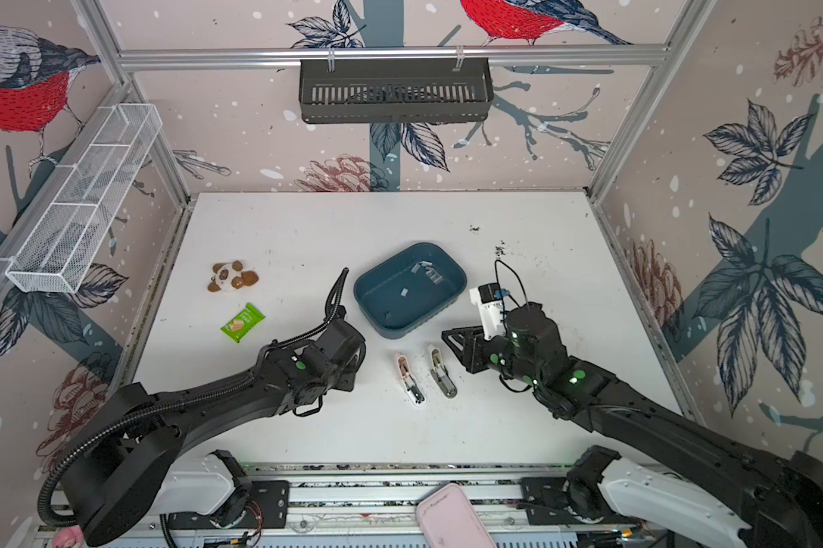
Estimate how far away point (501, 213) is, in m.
1.186
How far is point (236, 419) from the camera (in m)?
0.530
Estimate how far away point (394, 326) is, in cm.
90.8
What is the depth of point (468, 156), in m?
1.193
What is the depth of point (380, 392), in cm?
88.1
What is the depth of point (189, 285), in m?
1.046
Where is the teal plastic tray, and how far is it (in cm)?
(414, 284), 104.1 cm
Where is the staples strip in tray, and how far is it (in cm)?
(427, 267), 106.3 cm
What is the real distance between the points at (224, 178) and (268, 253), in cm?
28.8
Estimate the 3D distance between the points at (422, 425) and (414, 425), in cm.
1.6
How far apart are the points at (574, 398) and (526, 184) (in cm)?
79.3
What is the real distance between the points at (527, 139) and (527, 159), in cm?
6.9
